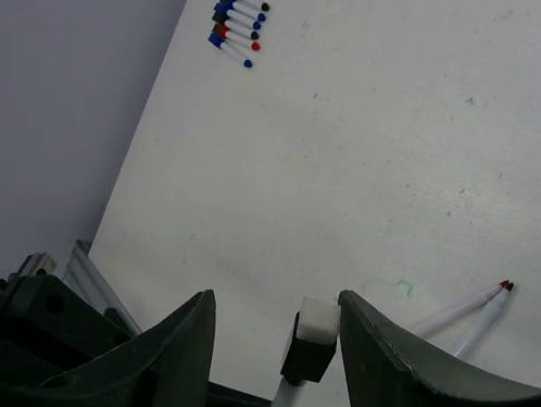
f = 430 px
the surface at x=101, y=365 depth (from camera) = 0.08 metres
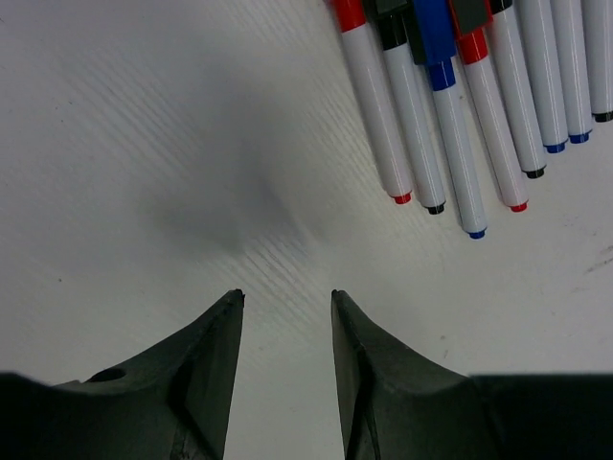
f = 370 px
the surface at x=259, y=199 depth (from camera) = 0.16 metres
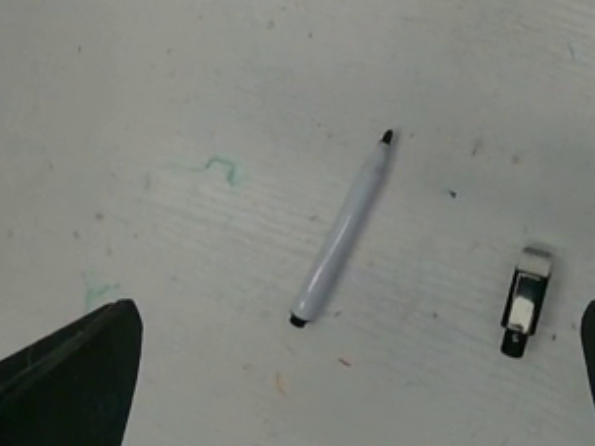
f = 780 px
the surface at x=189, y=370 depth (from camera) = 0.35 metres
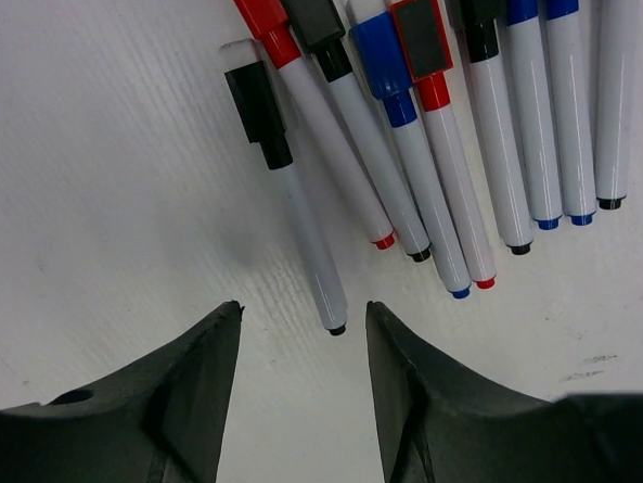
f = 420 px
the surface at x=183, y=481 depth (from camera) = 0.08 metres
